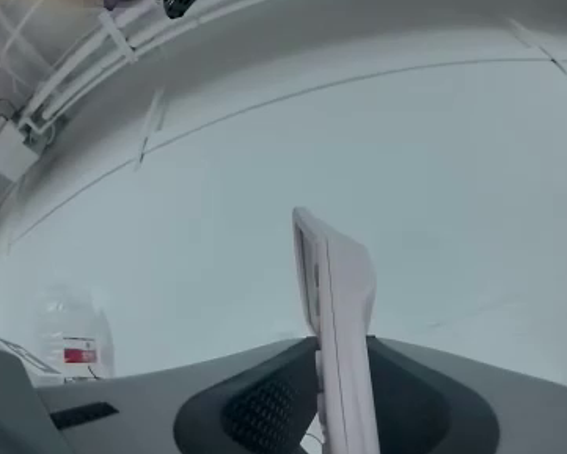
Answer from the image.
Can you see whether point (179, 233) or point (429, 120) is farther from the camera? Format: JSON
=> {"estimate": "point (179, 233)"}
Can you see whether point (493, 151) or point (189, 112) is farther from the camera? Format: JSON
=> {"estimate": "point (189, 112)"}
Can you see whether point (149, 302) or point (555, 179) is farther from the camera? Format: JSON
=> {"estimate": "point (149, 302)"}
